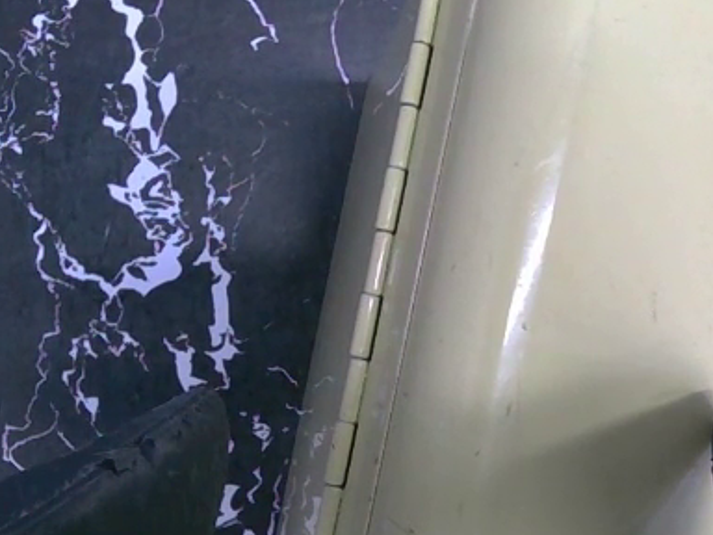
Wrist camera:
Check if the surface at (184,90) is closer to camera than the surface at (97,469). Return a boolean.
Answer: false
What's the distance to the surface at (316,182) from the camera position, in millimeters?
Answer: In camera coordinates, the surface at (316,182) has a depth of 329 mm.
Distance from the surface at (702,389) to the surface at (182,153), in millimeters?
Answer: The distance of the surface at (182,153) from the surface at (702,389) is about 234 mm.
Which sits in front relative to the camera, the surface at (309,15) or the surface at (489,465)?
Answer: Of the surface at (309,15) and the surface at (489,465), nearest the camera position is the surface at (489,465).
Which would the camera see as farther away: the surface at (702,389) or the surface at (182,153)?
Answer: Checking the surface at (702,389) against the surface at (182,153), the farther from the camera turns out to be the surface at (182,153).
How far is it from the surface at (489,465) over to the surface at (97,469), in millimeters?
Answer: The direct distance between the surface at (489,465) and the surface at (97,469) works out to 60 mm.
Distance from the surface at (184,90) to the surface at (316,182), in millimeters?
Answer: The actual distance between the surface at (316,182) and the surface at (184,90) is close to 60 mm.
